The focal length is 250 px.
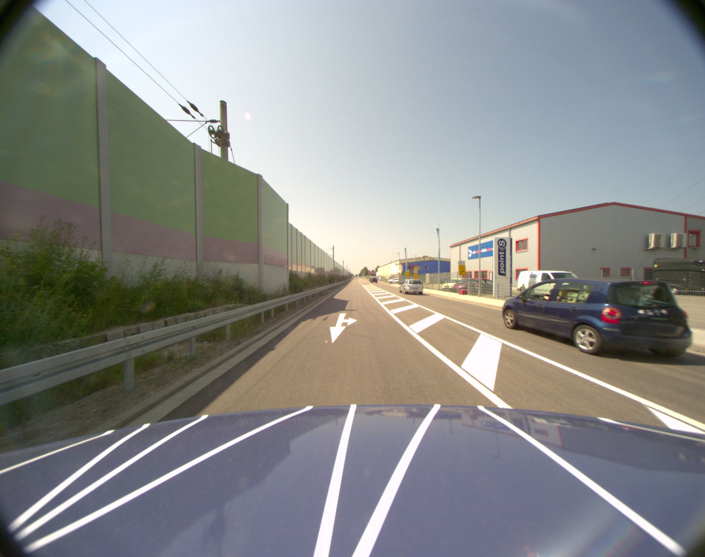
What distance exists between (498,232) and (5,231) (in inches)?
1446

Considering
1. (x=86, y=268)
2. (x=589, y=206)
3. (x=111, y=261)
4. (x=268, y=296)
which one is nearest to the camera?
(x=86, y=268)

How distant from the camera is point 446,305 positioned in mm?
15238

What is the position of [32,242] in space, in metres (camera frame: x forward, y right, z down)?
(4.37, -5.67, -0.68)

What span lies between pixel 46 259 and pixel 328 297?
17.4m

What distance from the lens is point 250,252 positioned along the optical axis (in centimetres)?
1205

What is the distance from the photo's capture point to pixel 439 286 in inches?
1173

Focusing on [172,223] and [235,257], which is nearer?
[172,223]

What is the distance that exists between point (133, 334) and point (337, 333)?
186 inches

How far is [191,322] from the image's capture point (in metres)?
6.85

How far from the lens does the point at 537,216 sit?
2439 centimetres

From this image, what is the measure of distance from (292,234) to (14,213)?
66.7 feet

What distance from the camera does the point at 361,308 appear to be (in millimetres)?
13698

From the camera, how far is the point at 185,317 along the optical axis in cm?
698

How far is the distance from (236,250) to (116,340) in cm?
716

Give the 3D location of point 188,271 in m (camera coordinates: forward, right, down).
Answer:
(8.88, -5.93, -0.35)

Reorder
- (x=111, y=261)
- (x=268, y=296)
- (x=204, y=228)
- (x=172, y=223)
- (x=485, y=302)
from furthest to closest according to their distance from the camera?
1. (x=485, y=302)
2. (x=268, y=296)
3. (x=204, y=228)
4. (x=172, y=223)
5. (x=111, y=261)

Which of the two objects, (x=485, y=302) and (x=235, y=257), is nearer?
(x=235, y=257)

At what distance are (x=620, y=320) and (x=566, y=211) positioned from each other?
26.4 m

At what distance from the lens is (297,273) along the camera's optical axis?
26.5m

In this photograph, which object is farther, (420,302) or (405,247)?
(405,247)

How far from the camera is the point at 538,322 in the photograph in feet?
20.9

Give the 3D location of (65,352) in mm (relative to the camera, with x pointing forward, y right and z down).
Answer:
(3442, -4013, 995)
